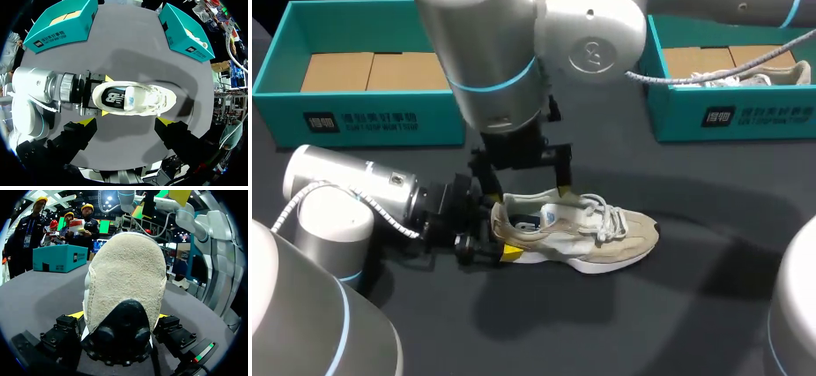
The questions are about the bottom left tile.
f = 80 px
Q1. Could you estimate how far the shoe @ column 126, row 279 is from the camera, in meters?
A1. roughly 0.05m

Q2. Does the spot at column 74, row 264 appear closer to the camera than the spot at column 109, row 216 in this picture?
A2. yes

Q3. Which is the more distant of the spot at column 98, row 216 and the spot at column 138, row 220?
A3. the spot at column 98, row 216

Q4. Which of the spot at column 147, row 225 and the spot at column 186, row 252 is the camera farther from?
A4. the spot at column 186, row 252

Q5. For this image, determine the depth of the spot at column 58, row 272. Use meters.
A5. roughly 0.33m

